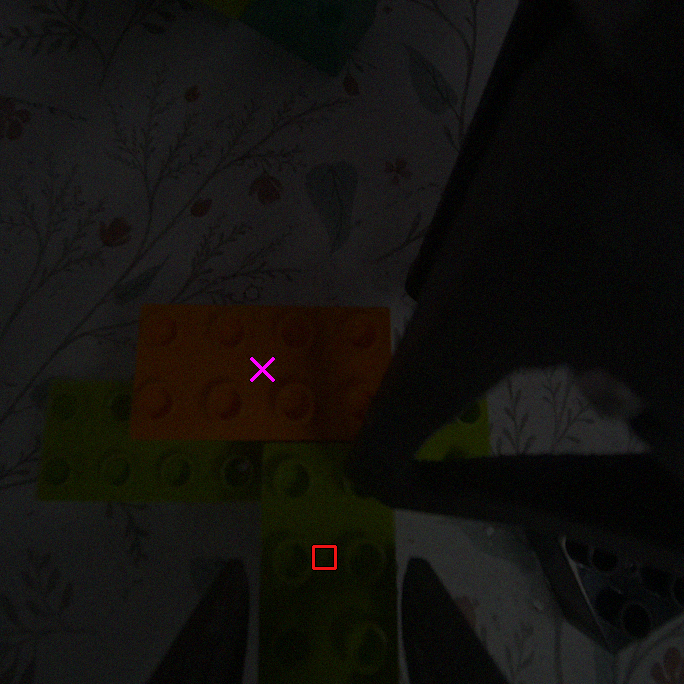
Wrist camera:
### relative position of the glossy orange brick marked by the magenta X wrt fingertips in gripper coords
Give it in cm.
1.7 cm left, 3.7 cm up and 2.5 cm forward

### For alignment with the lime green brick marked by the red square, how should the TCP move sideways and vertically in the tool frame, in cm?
0.2 cm left and 0.9 cm up

